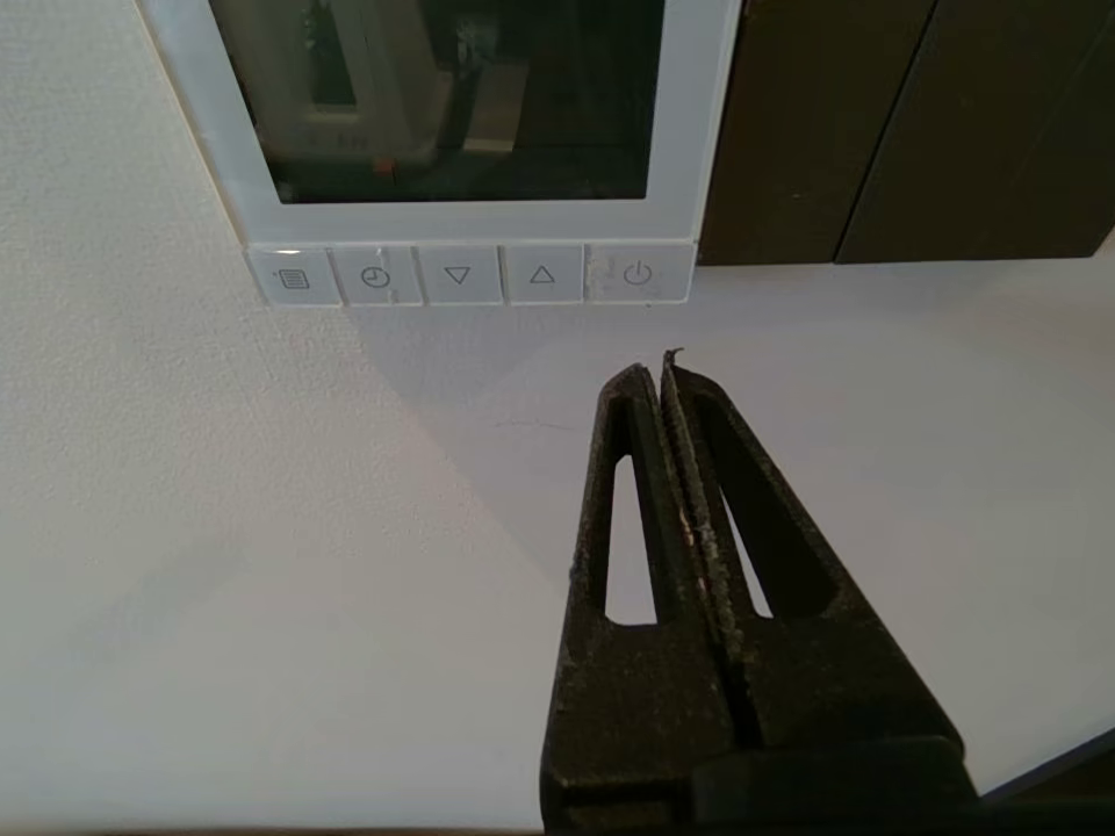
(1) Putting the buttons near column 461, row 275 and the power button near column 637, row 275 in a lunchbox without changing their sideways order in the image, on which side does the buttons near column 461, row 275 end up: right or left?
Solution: left
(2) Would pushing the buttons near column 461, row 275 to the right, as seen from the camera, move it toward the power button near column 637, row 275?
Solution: yes
